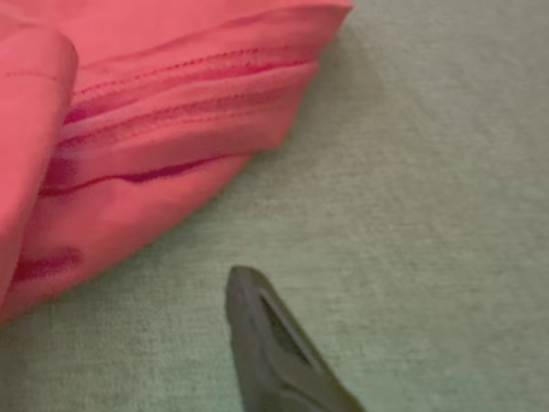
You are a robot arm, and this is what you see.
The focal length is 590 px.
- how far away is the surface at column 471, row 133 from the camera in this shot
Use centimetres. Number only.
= 20.7
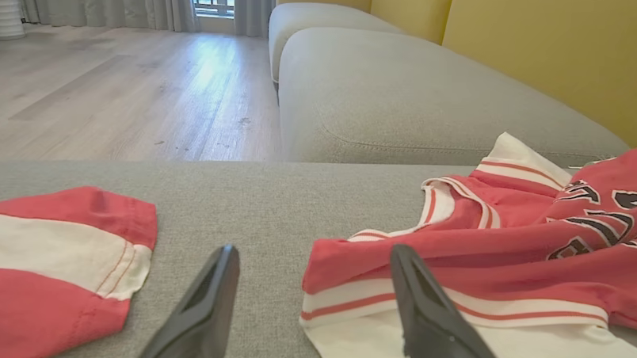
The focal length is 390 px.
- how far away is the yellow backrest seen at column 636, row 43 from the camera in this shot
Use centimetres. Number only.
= 72.8
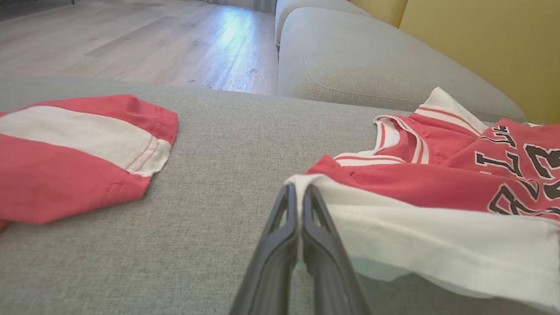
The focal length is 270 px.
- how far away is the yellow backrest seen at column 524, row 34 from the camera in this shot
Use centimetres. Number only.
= 66.5
